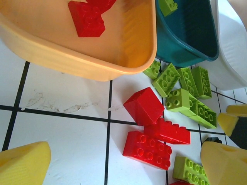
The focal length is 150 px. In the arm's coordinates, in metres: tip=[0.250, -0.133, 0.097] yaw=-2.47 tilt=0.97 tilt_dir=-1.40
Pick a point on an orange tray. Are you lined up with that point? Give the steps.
Orange tray: at (127, 58)
Going straight down, the gripper lands at: (76, 148)
Gap right in the image ≈ 0.051 m
Gap up in the image ≈ 0.117 m
Image right, in the arm's axes = (cos(yaw), sin(yaw)) = (cos(-2.47), sin(-2.47)) = (-0.783, -0.622)
Image up, in the arm's axes = (-sin(yaw), cos(yaw)) = (0.622, -0.783)
Move = gap right × image right + gap up × image up = 0.051 × (-0.783, -0.622) + 0.117 × (0.622, -0.783) = (0.033, -0.123) m
Target = tip + move = (0.250, -0.133) + (0.033, -0.123) = (0.283, -0.256) m
Length of the move = √(0.033² + (-0.123)²) = 0.127 m
Lined up (within 0.02 m)? 0.127 ≥ 0.02, so no
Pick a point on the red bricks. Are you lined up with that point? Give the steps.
Red bricks: at (148, 148)
Going straight down, the gripper lands at: (76, 148)
Gap right in the image ≈ 0.084 m
Gap up in the image ≈ 0.001 m
Image right, in the arm's axes = (cos(yaw), sin(yaw)) = (cos(-2.47), sin(-2.47)) = (-0.783, -0.622)
Image up, in the arm's axes = (-sin(yaw), cos(yaw)) = (0.622, -0.783)
Move = gap right × image right + gap up × image up = 0.084 × (-0.783, -0.622) + 0.001 × (0.622, -0.783) = (-0.065, -0.053) m
Target = tip + move = (0.250, -0.133) + (-0.065, -0.053) = (0.185, -0.186) m
Length of the move = √((-0.065)² + (-0.053)²) = 0.084 m
Lined up (within 0.02 m)? 0.084 ≥ 0.02, so no
